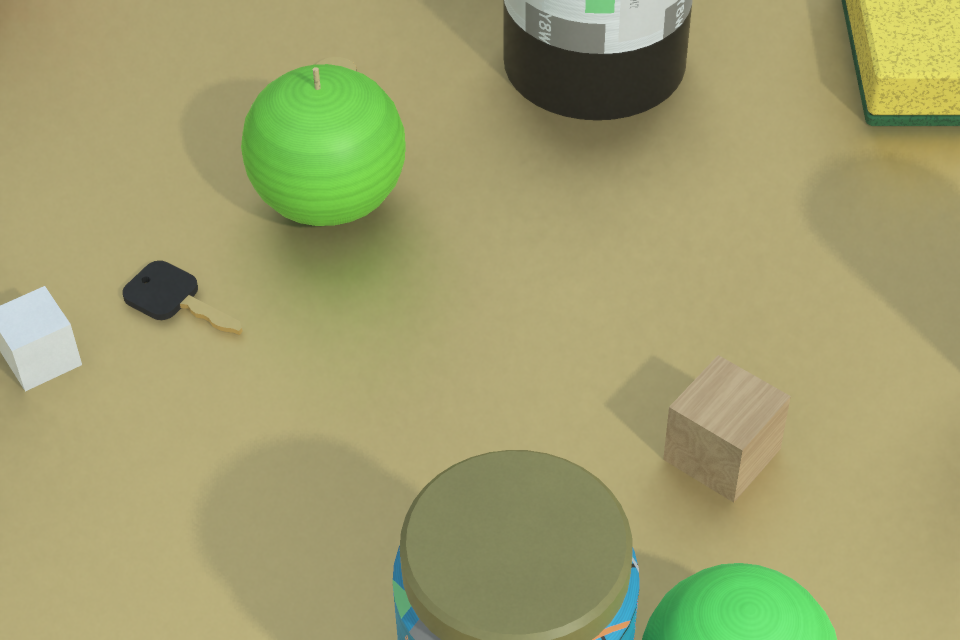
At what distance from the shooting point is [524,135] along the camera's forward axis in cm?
80.4

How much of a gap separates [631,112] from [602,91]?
21mm

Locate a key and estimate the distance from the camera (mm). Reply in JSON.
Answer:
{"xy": [172, 296], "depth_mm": 735}

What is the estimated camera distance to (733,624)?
55.4 cm

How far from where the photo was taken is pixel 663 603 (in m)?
0.578

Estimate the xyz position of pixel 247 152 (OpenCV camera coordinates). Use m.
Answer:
(-0.099, -0.071, 0.737)

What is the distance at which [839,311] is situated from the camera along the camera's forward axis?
730 millimetres

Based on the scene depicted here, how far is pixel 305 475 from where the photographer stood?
67.7 centimetres

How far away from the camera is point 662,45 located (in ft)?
2.591

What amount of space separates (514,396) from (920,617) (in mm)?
179

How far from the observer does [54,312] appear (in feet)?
2.299

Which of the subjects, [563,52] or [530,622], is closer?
[530,622]

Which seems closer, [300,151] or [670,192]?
[300,151]

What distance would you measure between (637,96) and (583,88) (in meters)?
0.027

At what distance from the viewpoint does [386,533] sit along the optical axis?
25.91 inches

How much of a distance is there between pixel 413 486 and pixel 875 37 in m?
0.311

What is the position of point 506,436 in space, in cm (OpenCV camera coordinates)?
(1.0, 4.6, 68.8)

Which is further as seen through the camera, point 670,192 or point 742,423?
point 670,192
